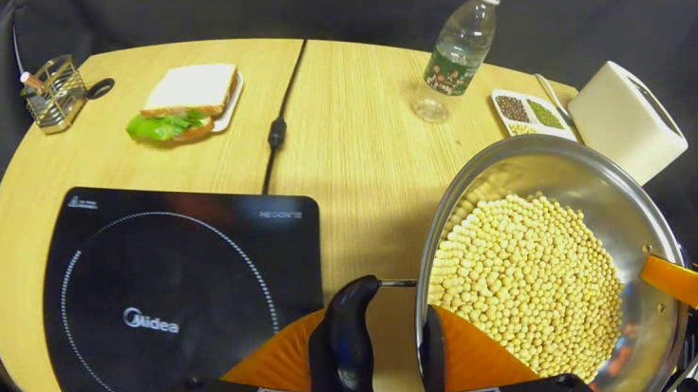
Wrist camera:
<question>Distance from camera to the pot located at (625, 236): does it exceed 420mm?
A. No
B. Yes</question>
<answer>A. No</answer>
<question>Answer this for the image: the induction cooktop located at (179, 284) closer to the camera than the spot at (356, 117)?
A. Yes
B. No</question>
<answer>A. Yes</answer>
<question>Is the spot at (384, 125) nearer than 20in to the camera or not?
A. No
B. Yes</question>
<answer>B. Yes</answer>
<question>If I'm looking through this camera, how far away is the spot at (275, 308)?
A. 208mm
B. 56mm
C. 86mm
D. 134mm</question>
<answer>A. 208mm</answer>
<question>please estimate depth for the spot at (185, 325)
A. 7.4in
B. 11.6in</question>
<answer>A. 7.4in</answer>
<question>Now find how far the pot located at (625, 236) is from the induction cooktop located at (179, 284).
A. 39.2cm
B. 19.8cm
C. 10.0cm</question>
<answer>A. 39.2cm</answer>
